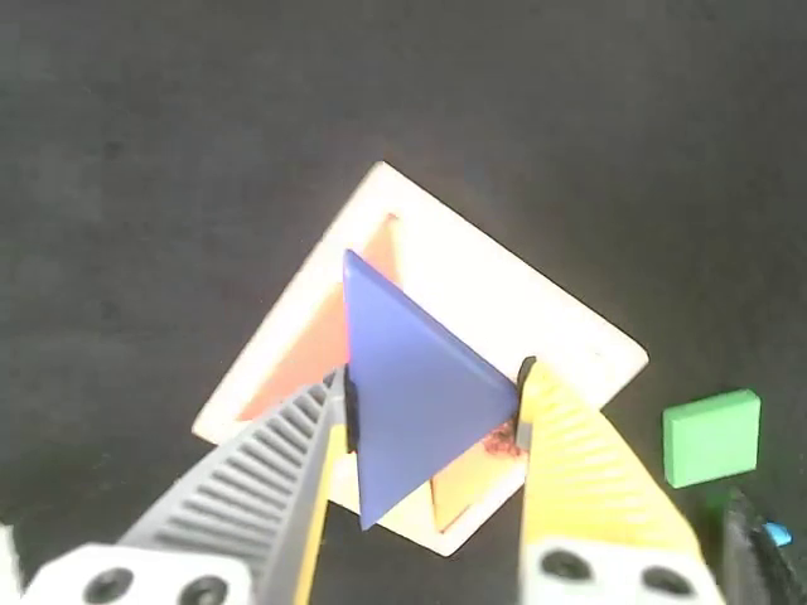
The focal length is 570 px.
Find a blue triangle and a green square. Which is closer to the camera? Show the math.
Blue triangle: pixel (433, 397), depth ≈ 12.3 cm
Green square: pixel (713, 431), depth ≈ 21.9 cm
Comparison: 12.3 < 21.9
Answer: blue triangle
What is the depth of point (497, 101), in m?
0.176
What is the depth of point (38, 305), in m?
0.190
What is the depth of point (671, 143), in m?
0.185
